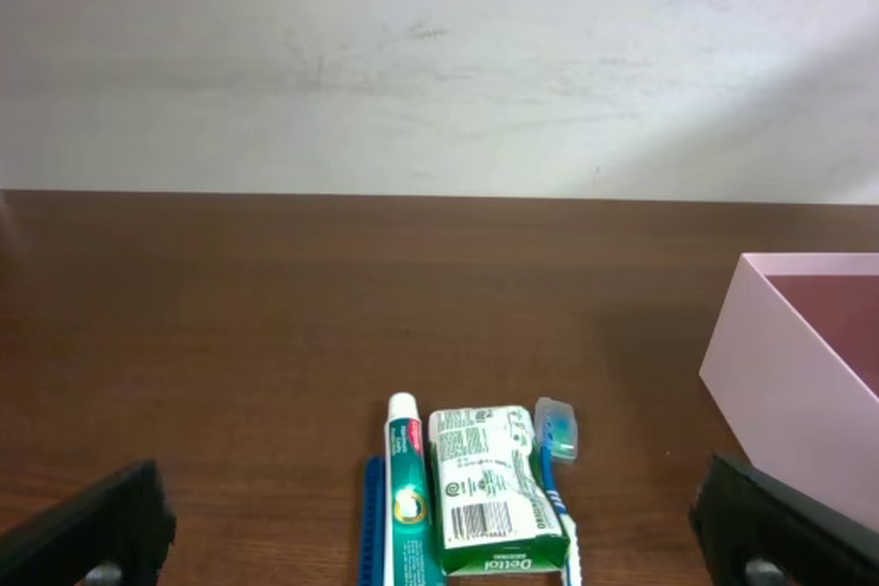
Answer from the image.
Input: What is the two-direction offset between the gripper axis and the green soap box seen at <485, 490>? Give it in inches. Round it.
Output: right: 1 in and down: 5 in
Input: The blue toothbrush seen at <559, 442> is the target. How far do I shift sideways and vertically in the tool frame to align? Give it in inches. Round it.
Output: right: 3 in and down: 5 in
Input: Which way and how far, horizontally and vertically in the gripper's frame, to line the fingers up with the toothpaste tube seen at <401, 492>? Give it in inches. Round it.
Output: left: 1 in and down: 5 in
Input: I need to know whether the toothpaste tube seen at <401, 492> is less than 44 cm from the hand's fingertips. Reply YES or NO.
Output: YES
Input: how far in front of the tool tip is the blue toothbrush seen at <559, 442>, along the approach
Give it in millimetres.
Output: roughly 167 mm
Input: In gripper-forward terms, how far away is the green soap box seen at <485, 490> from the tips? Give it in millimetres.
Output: roughly 115 mm
